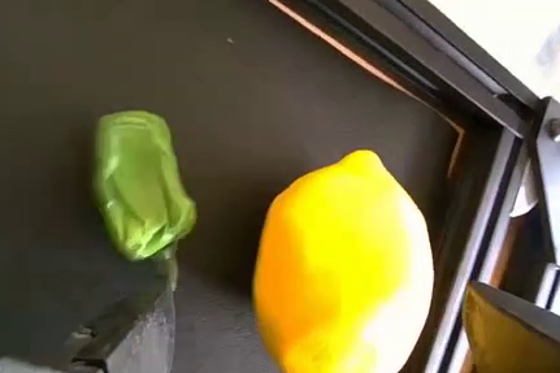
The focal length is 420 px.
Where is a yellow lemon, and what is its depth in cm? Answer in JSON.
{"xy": [344, 259], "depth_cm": 11.2}
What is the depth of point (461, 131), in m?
0.181
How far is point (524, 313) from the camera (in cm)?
8.0
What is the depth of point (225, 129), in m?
0.133
